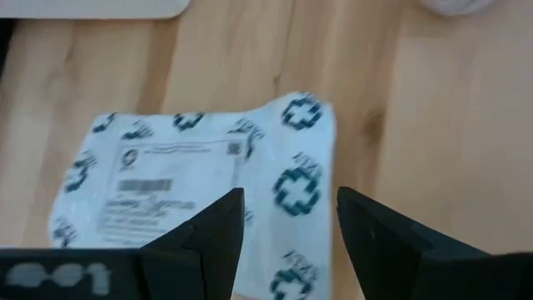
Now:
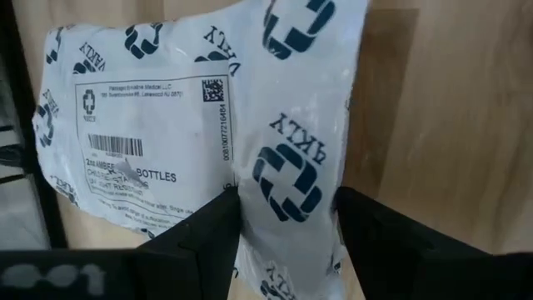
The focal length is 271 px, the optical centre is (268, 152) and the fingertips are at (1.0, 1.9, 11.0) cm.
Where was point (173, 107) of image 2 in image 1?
[204, 158]
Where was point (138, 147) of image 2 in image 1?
[168, 184]
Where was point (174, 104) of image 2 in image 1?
[205, 156]
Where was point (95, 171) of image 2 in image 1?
[114, 209]
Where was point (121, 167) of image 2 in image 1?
[145, 202]
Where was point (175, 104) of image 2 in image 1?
[205, 156]
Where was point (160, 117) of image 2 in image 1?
[191, 164]
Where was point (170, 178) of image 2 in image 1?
[189, 206]
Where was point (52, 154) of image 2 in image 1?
[72, 199]
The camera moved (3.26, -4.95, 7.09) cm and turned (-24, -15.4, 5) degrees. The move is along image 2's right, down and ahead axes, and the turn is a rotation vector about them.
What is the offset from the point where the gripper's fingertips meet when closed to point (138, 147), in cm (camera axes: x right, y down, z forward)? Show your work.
Same point in image 1: (168, 184)
Lens distortion: small
Corrected for the turn = (168, 184) rotated by (24, 15.4, -5) degrees = (242, 74)
Parallax in x = 242 - 138 = 104 px
Pixels from centre = 242 - 268 = -26 px
Depth = (focal length × move right - pixels from centre × move ahead) / parallax = (271 × 3.26 - (-26) × 7.09) / 104 = (883.46 - (-184.34)) / 104 = 1067.8 / 104 = 10.3 cm
Right of the camera = (x - centre x) × depth / focal length = (138 - 268) × 10.3 / 271 = -4.9 cm
Down from the camera = (y - centre y) × depth / focal length = (147 - 152) × 10.3 / 271 = -0.2 cm
From the fingertips = (right, down, depth) - fingertips = (-4.9, -0.2, 10.3) - (1.0, 1.9, 11.0) = (-5.9, -2.1, -0.7) cm
Between the fingers? no
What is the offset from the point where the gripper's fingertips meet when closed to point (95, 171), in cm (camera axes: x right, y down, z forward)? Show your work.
Same point in image 1: (114, 209)
Lens distortion: small
Corrected for the turn = (114, 209) rotated by (24, 15.4, -5) degrees = (201, 102)
Parallax in x = 201 - 95 = 106 px
Pixels from centre = 201 - 268 = -67 px
Depth = (focal length × move right - pixels from centre × move ahead) / parallax = (271 × 3.26 - (-67) × 7.09) / 106 = (883.46 - (-475.03)) / 106 = 1358.49 / 106 = 12.8 cm
Right of the camera = (x - centre x) × depth / focal length = (95 - 268) × 12.8 / 271 = -8.2 cm
Down from the camera = (y - centre y) × depth / focal length = (171 - 152) × 12.8 / 271 = 0.9 cm
From the fingertips = (right, down, depth) - fingertips = (-8.2, 0.9, 12.8) - (1.0, 1.9, 11.0) = (-9.2, -1.0, 1.8) cm
Between the fingers? no
